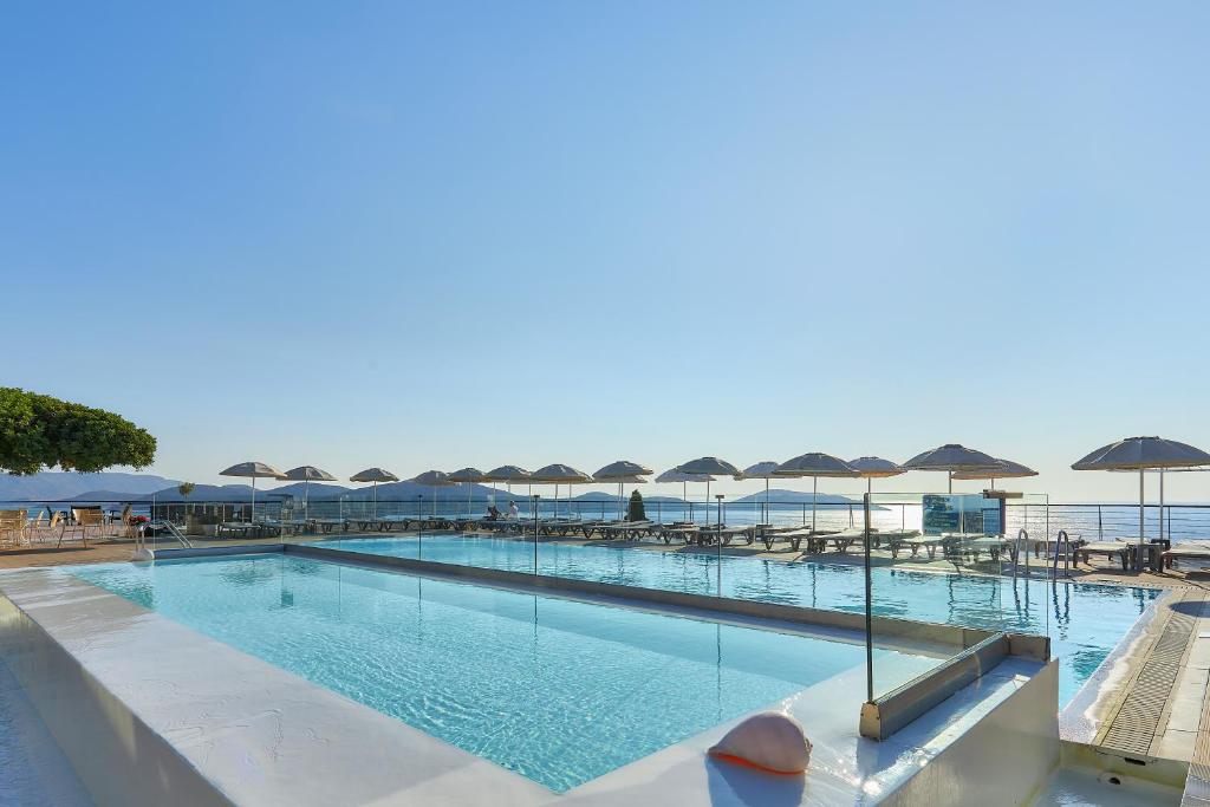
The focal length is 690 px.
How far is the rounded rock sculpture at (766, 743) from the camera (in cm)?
224.2
